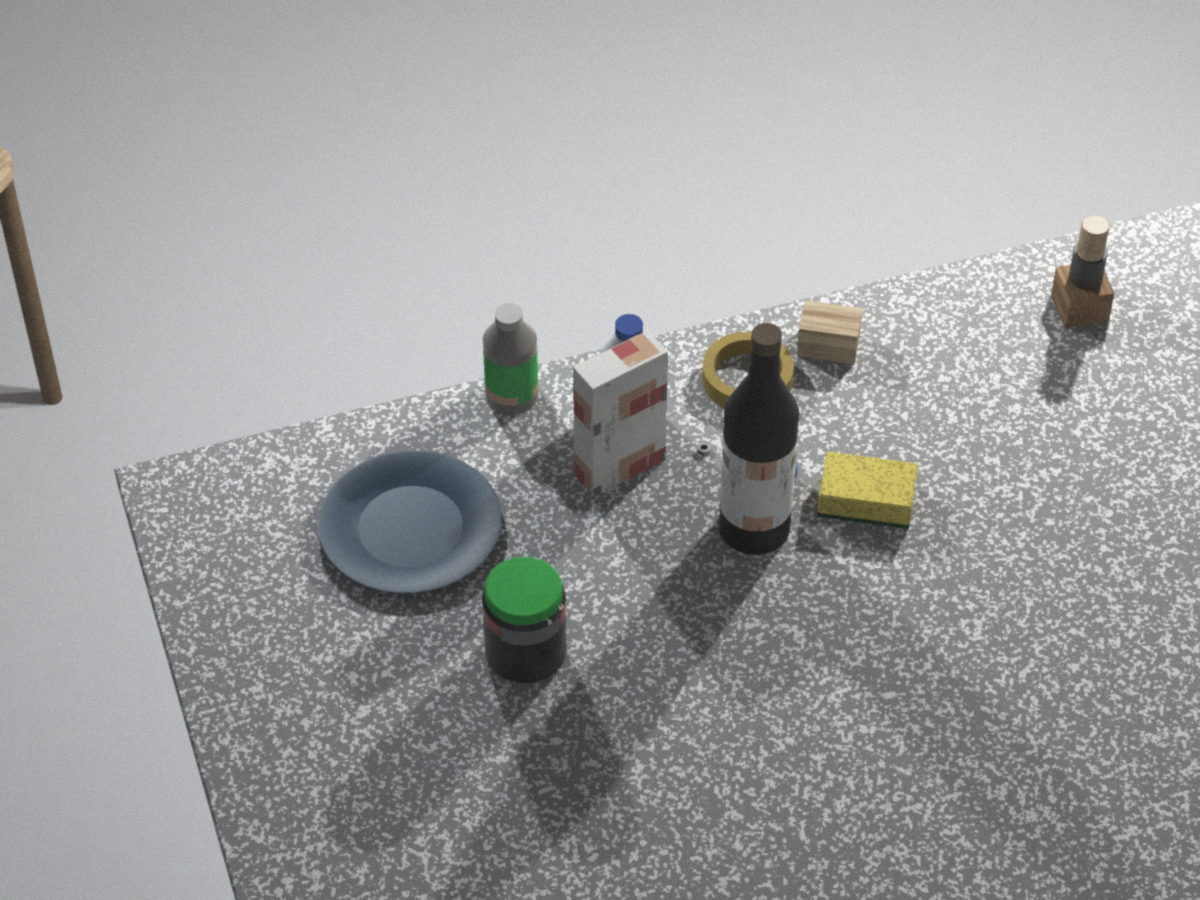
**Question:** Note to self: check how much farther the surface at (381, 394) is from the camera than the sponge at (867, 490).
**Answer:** 3.3 feet

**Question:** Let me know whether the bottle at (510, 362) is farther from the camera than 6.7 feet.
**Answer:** yes

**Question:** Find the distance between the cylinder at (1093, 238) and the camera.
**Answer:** 9.9 feet

